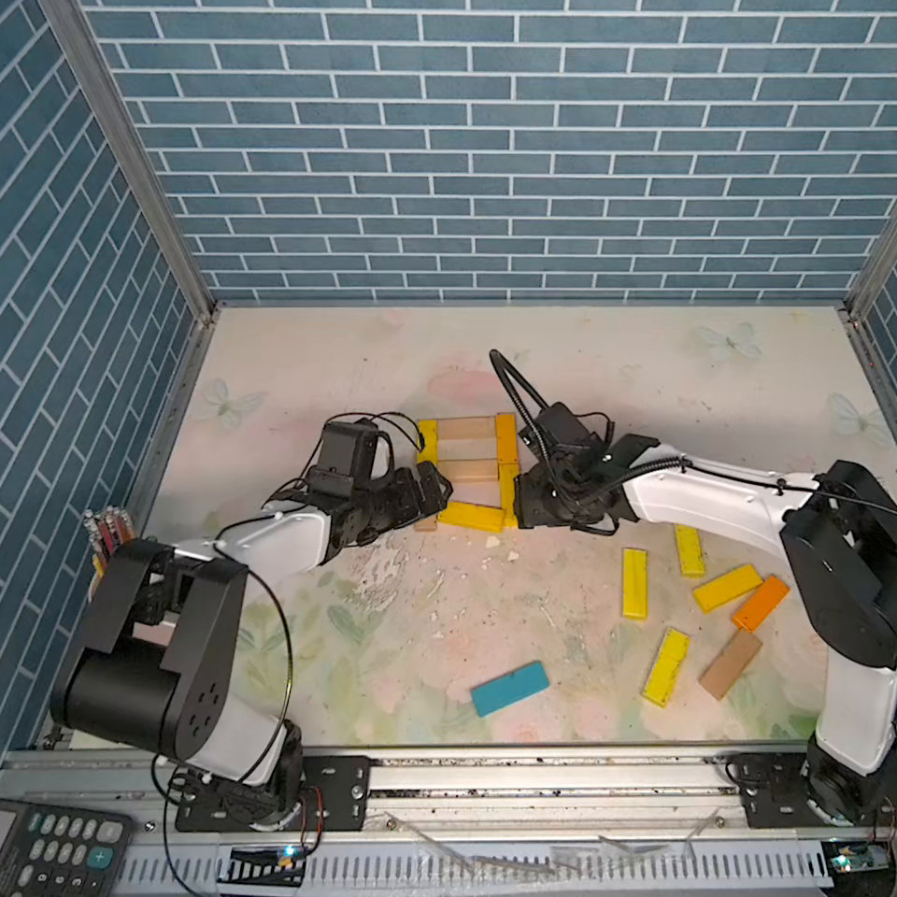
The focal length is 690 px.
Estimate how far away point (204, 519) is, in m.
0.969
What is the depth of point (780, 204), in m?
1.108
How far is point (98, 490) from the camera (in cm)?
95.9
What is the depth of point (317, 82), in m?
0.952
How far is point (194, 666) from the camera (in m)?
0.447
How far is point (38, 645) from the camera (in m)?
0.833
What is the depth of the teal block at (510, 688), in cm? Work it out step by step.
Physical size ≈ 9.2 cm
Endpoints: (474, 704), (545, 671)
Size in pixels = sqrt((545 - 474)^2 + (704 - 671)^2) = 78 px
Depth = focal length * physical size / size in pixels = 690 * 9.2 / 78 = 81.4 cm
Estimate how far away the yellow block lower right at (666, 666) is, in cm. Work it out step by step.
Physical size ≈ 9.0 cm
Endpoints: (652, 702), (679, 630)
Size in pixels = sqrt((679 - 652)^2 + (702 - 630)^2) = 77 px
Depth = focal length * physical size / size in pixels = 690 * 9.0 / 77 = 80.6 cm
